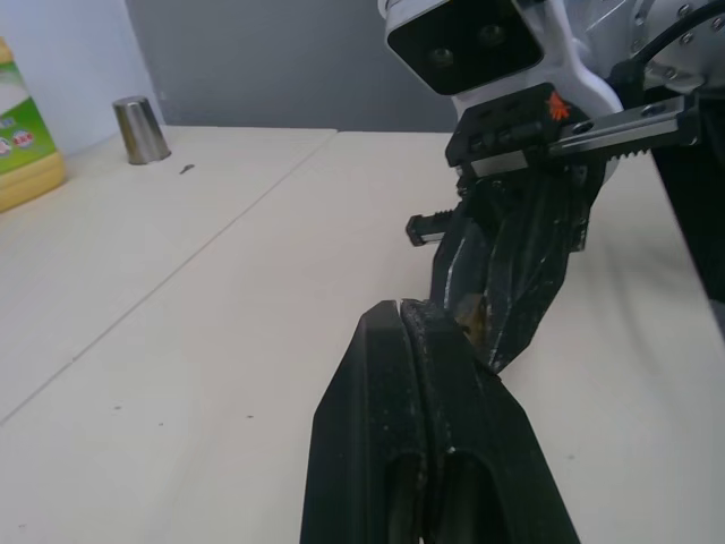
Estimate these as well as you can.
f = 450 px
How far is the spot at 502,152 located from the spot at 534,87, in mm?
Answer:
27 mm
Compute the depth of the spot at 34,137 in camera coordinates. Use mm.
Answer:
484 mm
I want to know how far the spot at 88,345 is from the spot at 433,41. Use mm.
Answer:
281 mm
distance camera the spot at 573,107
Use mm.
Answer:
157 mm
